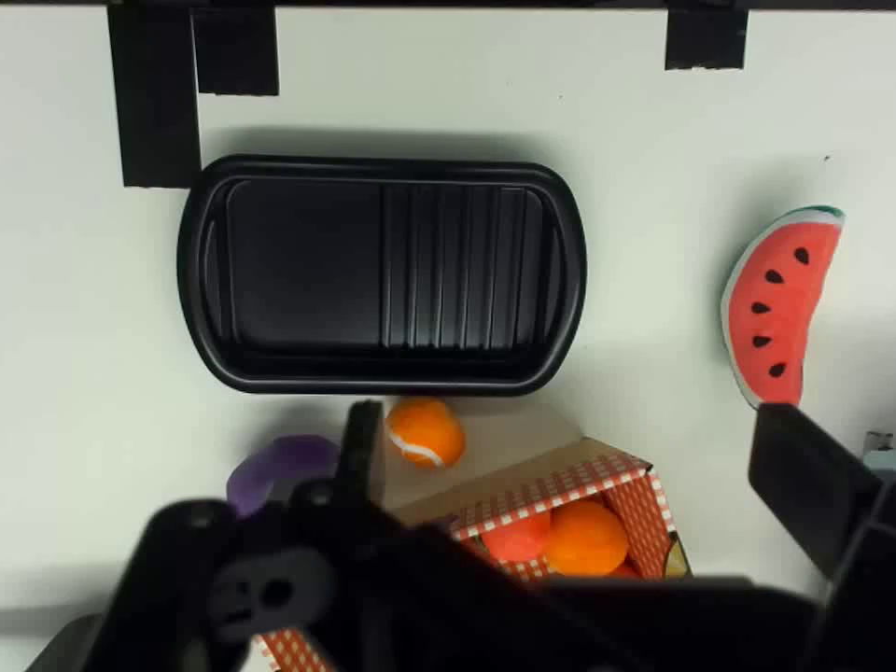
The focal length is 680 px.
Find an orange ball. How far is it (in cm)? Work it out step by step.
Position in the image: (426, 432)
Endpoints: (425, 399), (425, 467)
Size in the image = 467 - 399 = 68 px
True size ≈ 4.5 cm
Depth = focal length * true size / size in the image = 680 * 4.5 / 68 = 45.0 cm
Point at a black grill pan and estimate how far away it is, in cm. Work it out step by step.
Position in the image: (384, 272)
Endpoints: (177, 272), (586, 283)
Size in the image = sqrt((586 - 177)^2 + (283 - 272)^2) = 409 px
True size ≈ 25.9 cm
Depth = focal length * true size / size in the image = 680 * 25.9 / 409 = 43.1 cm
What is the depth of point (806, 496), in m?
0.14
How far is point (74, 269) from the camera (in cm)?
45.1
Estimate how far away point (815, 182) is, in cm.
44.9
